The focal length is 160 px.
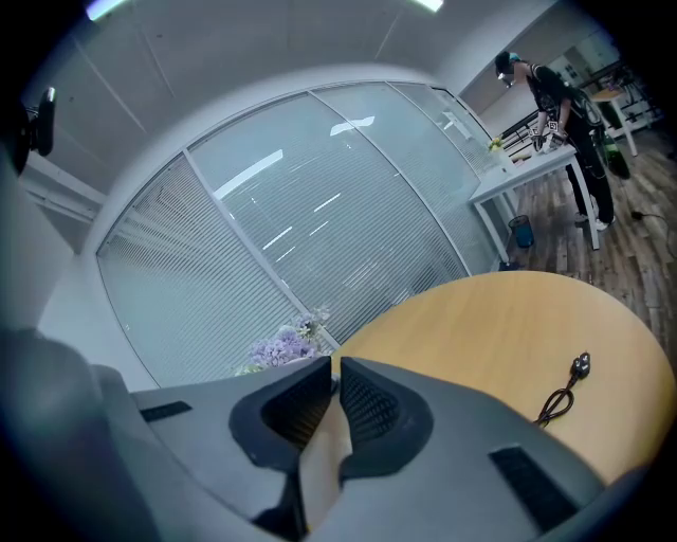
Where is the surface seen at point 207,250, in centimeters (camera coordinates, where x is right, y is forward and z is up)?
(-65.2, 66.1, 12.3)

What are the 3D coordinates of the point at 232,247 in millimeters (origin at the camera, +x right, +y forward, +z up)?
(-522, 692, 136)

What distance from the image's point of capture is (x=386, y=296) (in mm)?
856

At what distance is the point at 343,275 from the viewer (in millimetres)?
811

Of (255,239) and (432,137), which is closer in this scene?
(255,239)

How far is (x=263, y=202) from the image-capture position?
742 millimetres

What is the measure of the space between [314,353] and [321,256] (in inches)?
23.13

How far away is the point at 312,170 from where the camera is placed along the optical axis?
0.803 m

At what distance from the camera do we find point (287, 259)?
0.757m

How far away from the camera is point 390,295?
0.862 m

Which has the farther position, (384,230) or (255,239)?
(384,230)

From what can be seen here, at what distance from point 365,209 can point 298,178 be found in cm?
40.9

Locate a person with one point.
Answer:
(550, 96)

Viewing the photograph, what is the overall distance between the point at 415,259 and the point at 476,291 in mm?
554

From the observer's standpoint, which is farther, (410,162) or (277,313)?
(410,162)

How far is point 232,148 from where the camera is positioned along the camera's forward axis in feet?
2.313

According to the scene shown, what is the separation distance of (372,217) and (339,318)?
22.91 inches

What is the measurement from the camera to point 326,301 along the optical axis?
788 mm

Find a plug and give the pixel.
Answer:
[561,395]
